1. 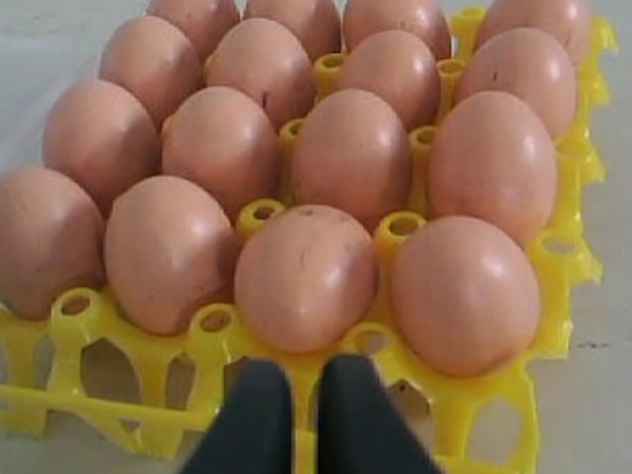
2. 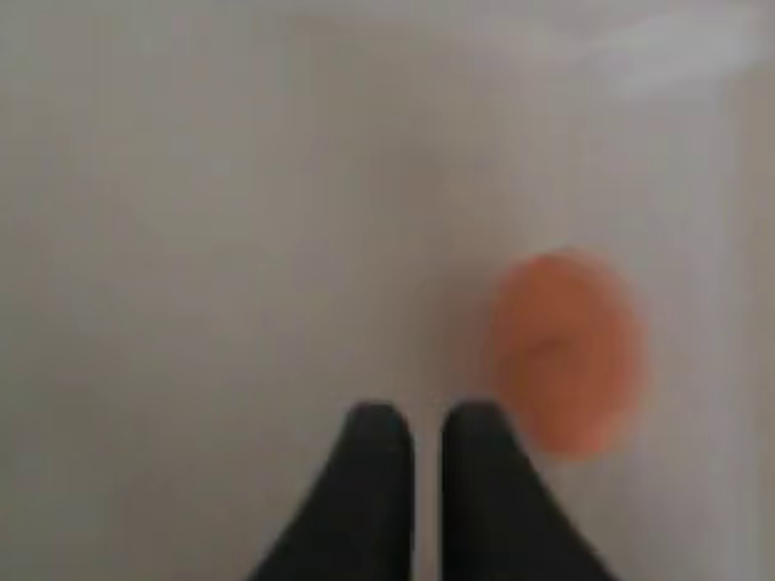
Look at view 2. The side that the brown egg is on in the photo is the right.
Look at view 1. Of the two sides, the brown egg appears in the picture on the right.
